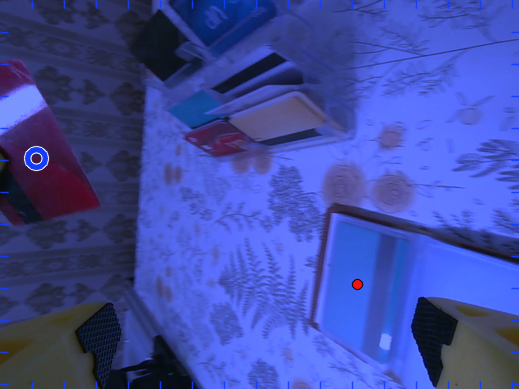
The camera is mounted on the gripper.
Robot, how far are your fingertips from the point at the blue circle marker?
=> About 14.9 centimeters.
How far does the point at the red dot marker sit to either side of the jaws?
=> Right by 6.8 centimeters.
